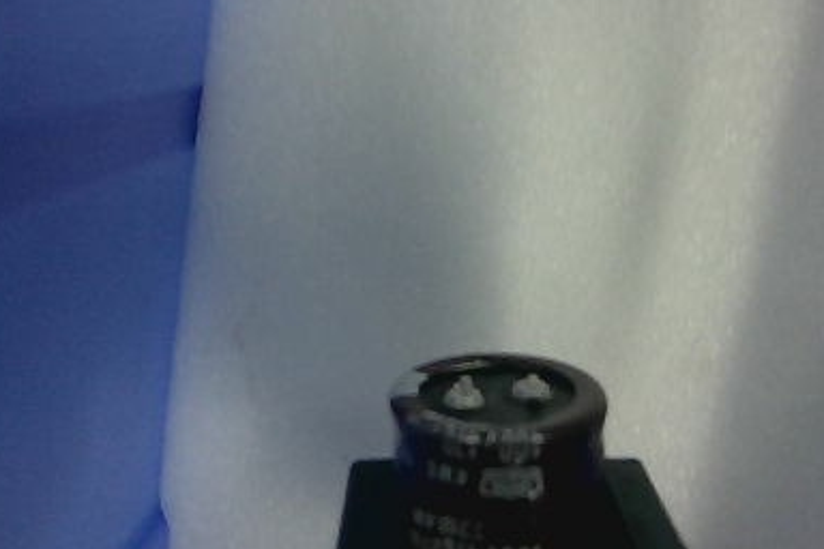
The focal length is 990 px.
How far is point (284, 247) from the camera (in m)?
0.212
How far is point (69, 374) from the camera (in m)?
0.172
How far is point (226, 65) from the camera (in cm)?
20.7
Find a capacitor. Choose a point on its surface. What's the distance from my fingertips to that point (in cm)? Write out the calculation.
Where the fingertips would meet: at (496, 521), depth ≈ 16.0 cm
Capacitor: at (498, 432), depth ≈ 14.2 cm
Forward = object depth − fingertip depth = 14.2 − 16.0 = -1.8 cm
Right of the fingertips ≈ -0.1 cm
Down from the fingertips ≈ -1.9 cm
Distance = √(forward² + right² + down²) = √((-1.8)² + (-0.1)² + (-1.9)²) = 2.6 cm
